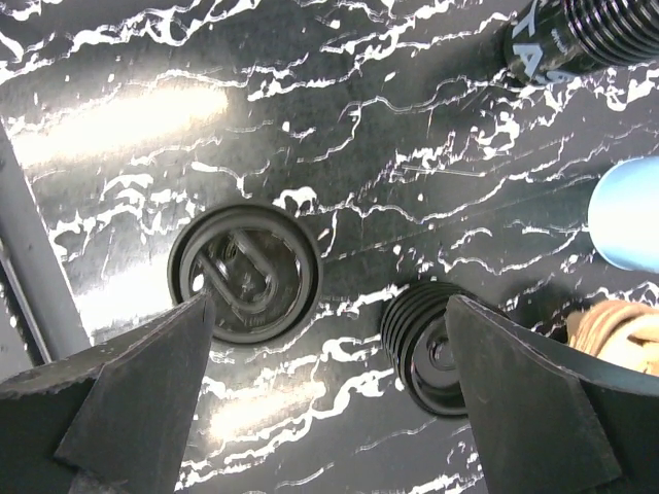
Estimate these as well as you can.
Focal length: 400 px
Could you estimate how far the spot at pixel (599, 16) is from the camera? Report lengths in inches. Depth: 9.4 in.
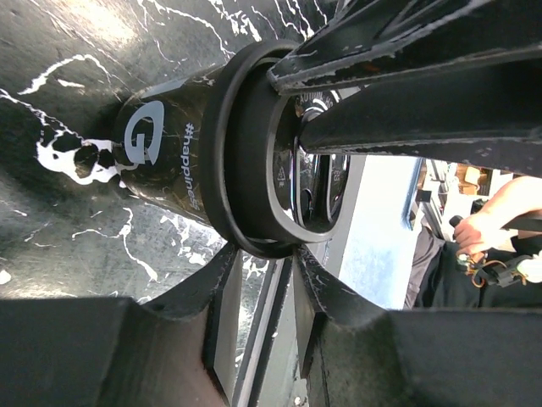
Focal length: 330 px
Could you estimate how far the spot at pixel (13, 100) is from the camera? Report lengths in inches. Depth: 5.3 in.
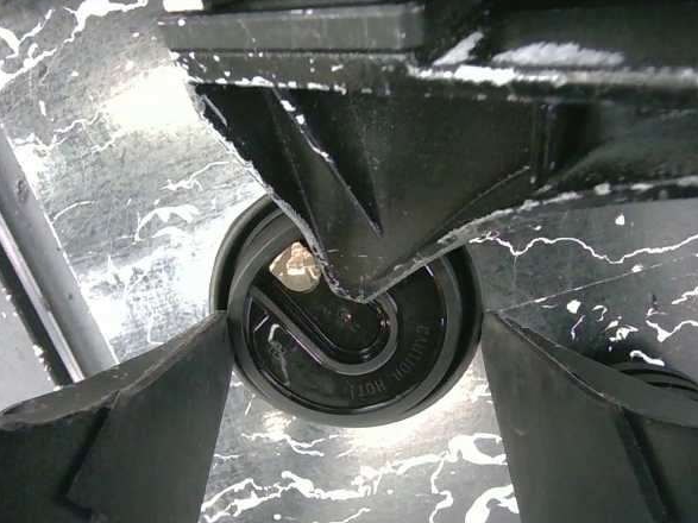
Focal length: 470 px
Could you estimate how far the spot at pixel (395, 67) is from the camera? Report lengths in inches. Depth: 2.2 in.
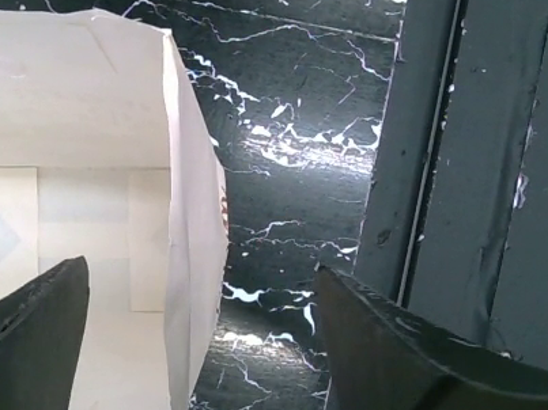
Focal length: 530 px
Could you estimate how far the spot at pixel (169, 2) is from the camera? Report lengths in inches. Depth: 15.8 in.
